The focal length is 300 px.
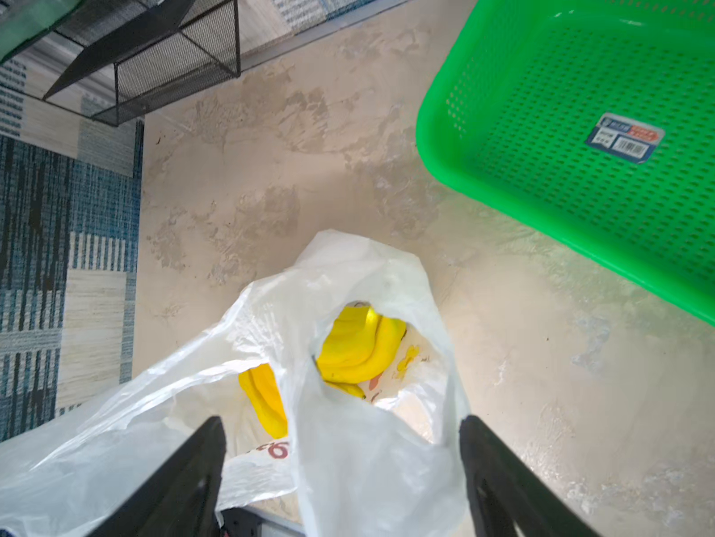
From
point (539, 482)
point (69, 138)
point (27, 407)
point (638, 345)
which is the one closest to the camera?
point (539, 482)

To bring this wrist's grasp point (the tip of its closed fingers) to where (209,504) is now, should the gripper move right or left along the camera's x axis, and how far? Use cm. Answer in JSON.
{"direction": "left", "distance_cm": 3.8}

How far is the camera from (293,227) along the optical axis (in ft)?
1.59

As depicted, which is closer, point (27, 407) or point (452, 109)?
point (452, 109)

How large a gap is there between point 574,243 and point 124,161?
0.86 metres

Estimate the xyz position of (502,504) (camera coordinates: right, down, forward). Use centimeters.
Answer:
(3.5, 5.3, 7.5)

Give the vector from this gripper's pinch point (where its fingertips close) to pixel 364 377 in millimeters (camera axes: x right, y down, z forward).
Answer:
(13, 75, 278)

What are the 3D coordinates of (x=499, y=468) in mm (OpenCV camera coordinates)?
(34, 45, 75)

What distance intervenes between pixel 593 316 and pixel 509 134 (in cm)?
21.2

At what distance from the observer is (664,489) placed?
305 mm

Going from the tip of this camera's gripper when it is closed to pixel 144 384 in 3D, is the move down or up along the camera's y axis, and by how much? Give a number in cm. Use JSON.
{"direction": "down", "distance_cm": 3.9}

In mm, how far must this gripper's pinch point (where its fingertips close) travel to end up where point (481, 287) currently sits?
318

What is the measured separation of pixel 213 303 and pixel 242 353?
1.159ft

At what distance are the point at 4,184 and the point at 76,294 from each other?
0.695ft

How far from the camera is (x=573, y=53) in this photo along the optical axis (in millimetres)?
350

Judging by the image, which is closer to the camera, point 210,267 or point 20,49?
point 20,49

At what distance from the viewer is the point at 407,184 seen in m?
0.42

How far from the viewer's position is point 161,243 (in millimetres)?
615

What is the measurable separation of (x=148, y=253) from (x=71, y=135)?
26.1 cm

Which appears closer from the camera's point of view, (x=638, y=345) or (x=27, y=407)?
(x=638, y=345)

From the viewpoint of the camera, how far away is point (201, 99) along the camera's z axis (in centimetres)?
59.4

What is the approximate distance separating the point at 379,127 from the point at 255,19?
29.3 cm

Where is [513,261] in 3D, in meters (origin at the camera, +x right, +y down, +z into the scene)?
(0.182, -0.008, 0.362)

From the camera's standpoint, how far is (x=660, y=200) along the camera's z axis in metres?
0.32

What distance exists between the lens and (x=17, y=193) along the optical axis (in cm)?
51.0

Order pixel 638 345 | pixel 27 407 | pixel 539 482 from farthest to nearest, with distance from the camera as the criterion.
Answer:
pixel 27 407 > pixel 638 345 > pixel 539 482

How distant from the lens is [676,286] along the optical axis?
23.4cm
